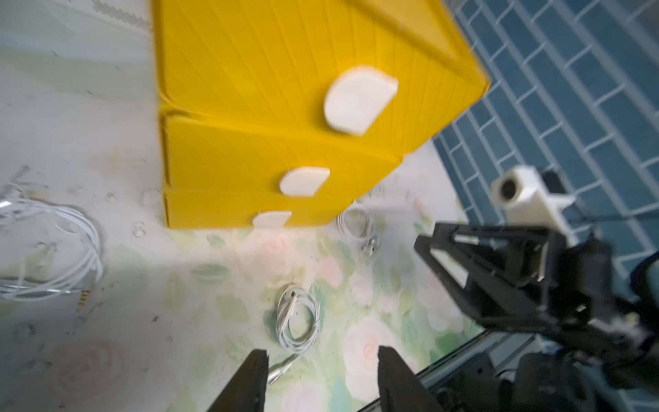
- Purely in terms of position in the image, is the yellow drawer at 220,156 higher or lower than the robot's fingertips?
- higher
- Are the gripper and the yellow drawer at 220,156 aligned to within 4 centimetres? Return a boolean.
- false
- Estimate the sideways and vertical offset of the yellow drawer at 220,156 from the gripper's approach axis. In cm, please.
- 6.4 centimetres to the left / 5.6 centimetres up
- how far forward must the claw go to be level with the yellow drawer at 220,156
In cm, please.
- around 8.6 centimetres
